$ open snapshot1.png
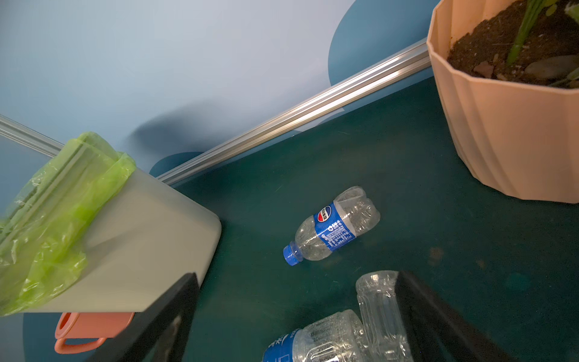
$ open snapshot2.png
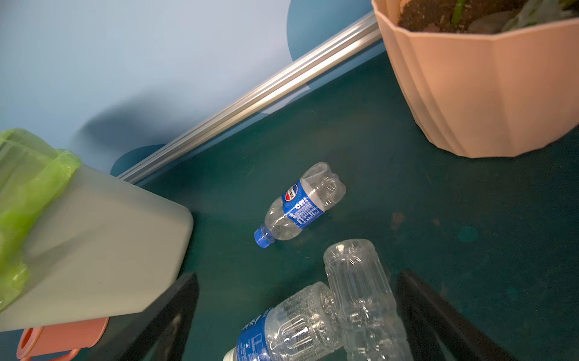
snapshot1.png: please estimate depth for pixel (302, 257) 32.6 centimeters
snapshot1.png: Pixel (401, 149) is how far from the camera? 34.7 centimeters
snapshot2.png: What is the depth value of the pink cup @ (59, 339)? 43.5 centimeters
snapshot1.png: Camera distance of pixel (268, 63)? 39.3 centimeters
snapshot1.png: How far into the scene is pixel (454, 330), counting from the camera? 6.2 centimeters
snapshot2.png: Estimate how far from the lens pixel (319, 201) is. 28.3 centimeters
